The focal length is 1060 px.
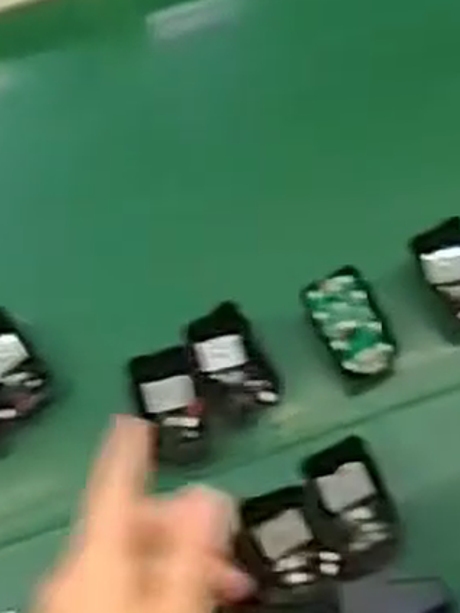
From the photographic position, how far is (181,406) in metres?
0.696

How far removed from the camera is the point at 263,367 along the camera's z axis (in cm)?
70.8

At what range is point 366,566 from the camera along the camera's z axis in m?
0.660

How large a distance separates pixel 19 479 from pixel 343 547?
0.711ft

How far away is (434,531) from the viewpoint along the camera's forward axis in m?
0.665

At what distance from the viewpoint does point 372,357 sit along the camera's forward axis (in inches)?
27.21

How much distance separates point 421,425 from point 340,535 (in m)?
0.086

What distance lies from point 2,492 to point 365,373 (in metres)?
0.247

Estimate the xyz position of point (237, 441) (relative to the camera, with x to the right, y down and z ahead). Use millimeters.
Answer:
(6, 87, 706)

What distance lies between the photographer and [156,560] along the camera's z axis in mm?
440

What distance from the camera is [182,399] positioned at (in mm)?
697

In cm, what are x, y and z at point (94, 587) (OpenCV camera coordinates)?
(-5.3, 11.0, 43.6)

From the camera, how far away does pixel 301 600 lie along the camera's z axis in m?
0.632

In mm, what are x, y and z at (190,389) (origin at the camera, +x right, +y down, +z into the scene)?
(-25, 53, 696)

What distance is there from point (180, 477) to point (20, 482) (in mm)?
105

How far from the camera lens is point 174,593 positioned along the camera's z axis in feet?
1.429
